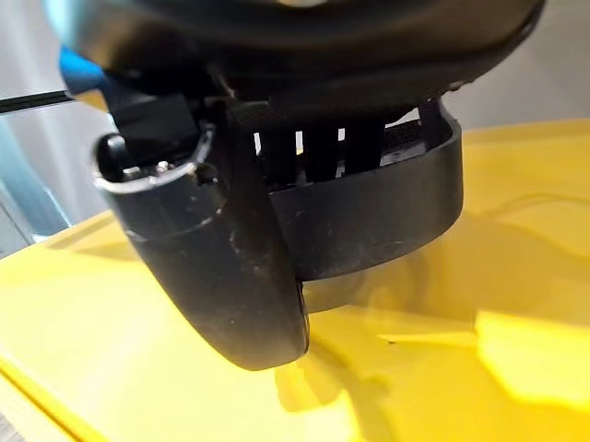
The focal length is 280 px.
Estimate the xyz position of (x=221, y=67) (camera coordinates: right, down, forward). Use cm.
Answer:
(-1.3, -2.8, 4.8)

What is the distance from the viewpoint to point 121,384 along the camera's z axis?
5.29 inches

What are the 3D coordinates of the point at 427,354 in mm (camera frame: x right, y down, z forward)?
(55, 52, 114)

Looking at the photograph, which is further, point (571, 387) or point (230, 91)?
point (571, 387)

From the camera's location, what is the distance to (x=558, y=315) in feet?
0.379

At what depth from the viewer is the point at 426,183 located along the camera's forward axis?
0.266 ft

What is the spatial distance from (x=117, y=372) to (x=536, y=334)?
0.626 feet

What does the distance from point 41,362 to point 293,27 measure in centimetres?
21.8

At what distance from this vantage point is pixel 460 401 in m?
0.095

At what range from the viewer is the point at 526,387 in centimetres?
9.3

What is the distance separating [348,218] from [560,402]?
93 millimetres

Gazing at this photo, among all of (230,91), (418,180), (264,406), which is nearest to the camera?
(230,91)

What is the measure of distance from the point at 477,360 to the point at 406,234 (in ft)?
0.209

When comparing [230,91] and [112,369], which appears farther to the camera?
[112,369]

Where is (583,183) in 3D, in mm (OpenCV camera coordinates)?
(208, -33, 198)

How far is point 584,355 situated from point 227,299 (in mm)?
129

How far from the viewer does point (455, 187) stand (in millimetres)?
89

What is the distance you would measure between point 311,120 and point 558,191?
0.223 meters

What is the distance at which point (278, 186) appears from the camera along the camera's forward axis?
0.089 m

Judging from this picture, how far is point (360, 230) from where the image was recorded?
8.0 centimetres

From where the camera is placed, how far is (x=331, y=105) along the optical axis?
0.059 meters

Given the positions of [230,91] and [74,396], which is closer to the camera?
[230,91]

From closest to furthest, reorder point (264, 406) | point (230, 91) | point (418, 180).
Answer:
point (230, 91) < point (418, 180) < point (264, 406)
